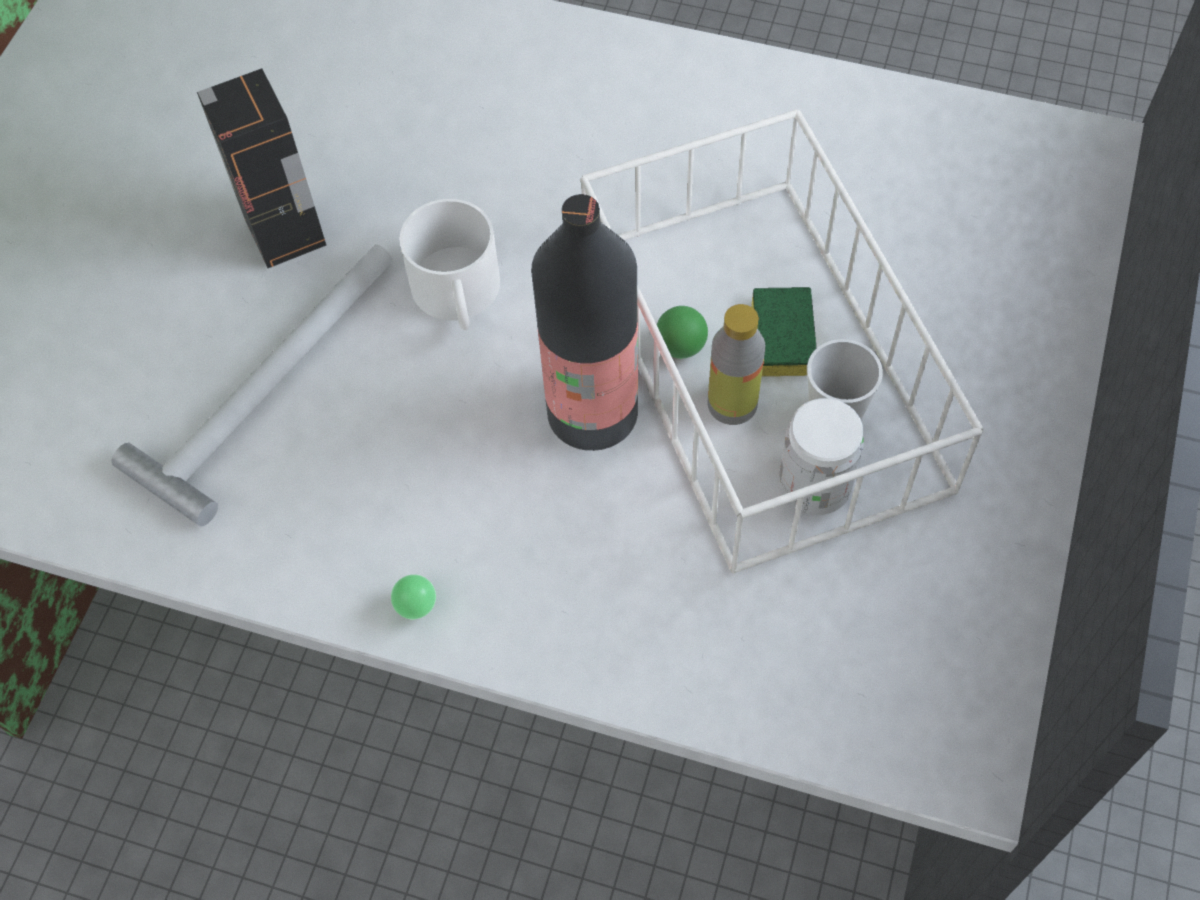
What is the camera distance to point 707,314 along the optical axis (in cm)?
149.0

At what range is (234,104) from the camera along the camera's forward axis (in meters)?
1.381

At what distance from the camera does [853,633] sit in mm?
1322

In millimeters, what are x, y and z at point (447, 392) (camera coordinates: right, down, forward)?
(-148, -56, 1453)

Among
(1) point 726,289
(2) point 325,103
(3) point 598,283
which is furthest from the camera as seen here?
(2) point 325,103

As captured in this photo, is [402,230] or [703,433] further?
[402,230]

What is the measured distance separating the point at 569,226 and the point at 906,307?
1.160ft

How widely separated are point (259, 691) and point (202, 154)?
859 millimetres

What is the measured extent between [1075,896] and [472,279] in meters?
1.194

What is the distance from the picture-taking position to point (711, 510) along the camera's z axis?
137.7 centimetres

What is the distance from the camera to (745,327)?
4.286 ft

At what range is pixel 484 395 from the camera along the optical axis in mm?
1451

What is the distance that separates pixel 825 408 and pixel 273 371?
532 mm

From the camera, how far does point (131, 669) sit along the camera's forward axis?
2.168 metres

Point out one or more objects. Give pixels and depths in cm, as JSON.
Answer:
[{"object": "cup", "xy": [844, 374], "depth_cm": 140.6}, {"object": "box", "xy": [263, 166], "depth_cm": 140.9}]

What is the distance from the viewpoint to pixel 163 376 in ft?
4.825

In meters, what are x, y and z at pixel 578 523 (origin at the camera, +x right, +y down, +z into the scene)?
(-0.020, 0.068, 1.381)

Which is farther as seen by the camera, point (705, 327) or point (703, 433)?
point (705, 327)
